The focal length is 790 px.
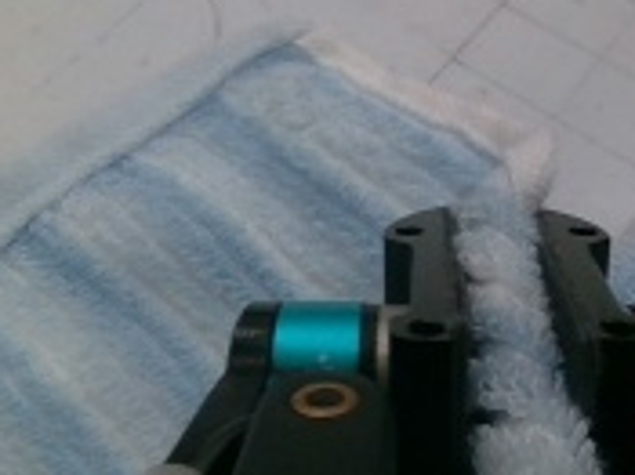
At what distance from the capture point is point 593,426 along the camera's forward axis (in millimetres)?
80

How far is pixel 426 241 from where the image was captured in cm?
9.9

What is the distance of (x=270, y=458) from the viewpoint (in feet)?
0.21

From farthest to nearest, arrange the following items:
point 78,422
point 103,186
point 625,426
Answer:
point 103,186
point 78,422
point 625,426

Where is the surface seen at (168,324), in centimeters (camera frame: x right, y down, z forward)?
(-2.4, 1.4, 13.1)

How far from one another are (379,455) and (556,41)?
122 mm

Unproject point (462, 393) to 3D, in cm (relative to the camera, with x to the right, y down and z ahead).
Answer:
(1.5, 1.6, 8.2)

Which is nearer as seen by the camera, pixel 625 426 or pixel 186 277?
pixel 625 426

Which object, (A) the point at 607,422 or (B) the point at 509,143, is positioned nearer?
(A) the point at 607,422

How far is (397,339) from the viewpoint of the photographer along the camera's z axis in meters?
0.08

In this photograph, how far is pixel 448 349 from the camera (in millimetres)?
79

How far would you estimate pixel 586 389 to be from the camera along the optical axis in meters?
0.08

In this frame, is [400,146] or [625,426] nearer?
[625,426]

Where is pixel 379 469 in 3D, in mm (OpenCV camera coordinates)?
(5, 18, 61)

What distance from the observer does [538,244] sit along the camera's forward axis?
0.11 meters

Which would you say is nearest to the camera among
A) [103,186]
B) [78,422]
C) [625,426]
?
[625,426]

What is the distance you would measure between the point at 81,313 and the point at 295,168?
0.04m

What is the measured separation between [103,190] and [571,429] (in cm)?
9.4

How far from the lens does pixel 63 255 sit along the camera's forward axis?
138 mm

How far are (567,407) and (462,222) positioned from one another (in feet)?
0.12

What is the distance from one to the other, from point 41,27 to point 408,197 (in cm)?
8.6

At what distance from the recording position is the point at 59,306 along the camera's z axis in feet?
0.44
